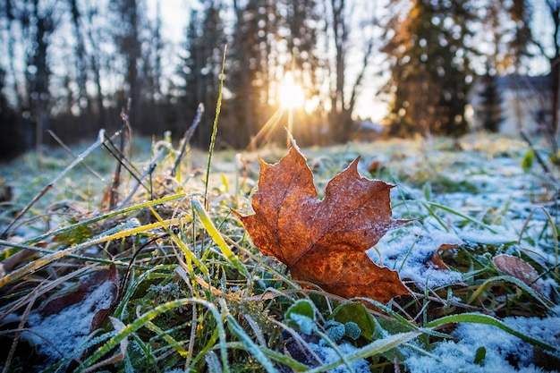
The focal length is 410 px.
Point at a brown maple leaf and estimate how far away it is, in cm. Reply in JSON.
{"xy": [325, 227], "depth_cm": 21.4}
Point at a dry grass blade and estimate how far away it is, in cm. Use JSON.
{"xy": [188, 139], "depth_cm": 36.8}
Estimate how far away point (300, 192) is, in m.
0.214
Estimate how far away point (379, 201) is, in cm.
20.6
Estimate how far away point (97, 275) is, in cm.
25.9
